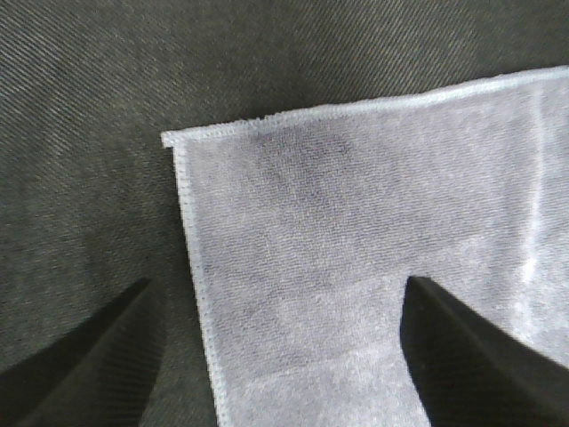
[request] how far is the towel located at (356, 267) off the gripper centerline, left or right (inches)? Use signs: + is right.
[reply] 1.3
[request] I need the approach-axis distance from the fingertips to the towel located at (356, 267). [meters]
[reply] 0.071
